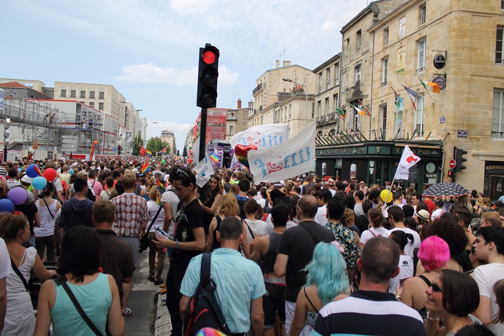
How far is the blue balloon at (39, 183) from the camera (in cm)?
683.6
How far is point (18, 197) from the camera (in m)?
5.79
